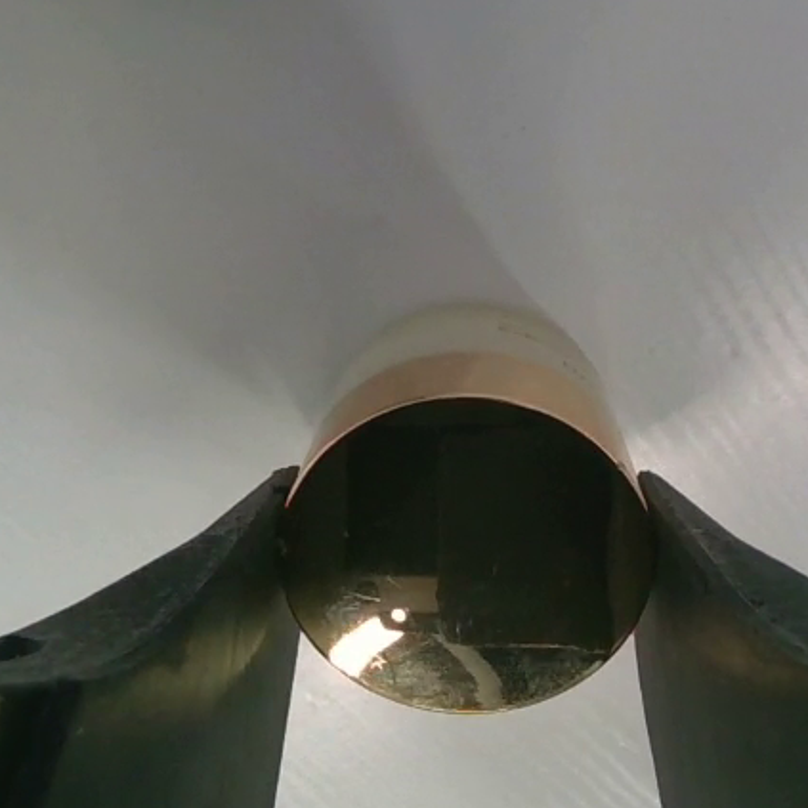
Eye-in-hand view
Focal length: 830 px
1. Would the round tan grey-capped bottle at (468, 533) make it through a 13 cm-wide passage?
Yes.
